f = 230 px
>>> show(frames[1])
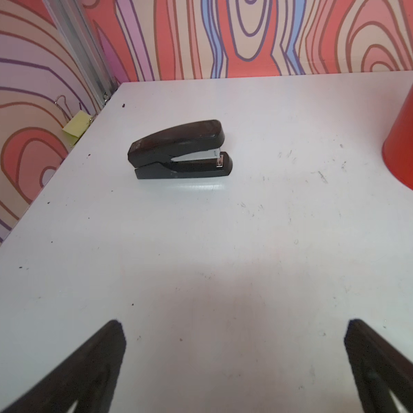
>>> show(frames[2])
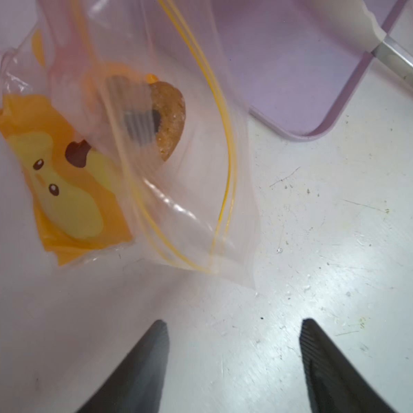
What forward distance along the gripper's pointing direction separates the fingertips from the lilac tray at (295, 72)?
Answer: 19.1 centimeters.
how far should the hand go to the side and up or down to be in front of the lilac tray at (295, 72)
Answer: 6.0 centimeters to the right / 9.3 centimeters up.
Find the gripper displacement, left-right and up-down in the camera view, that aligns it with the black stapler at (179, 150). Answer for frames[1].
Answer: 5.4 centimeters to the left / 2.8 centimeters up.
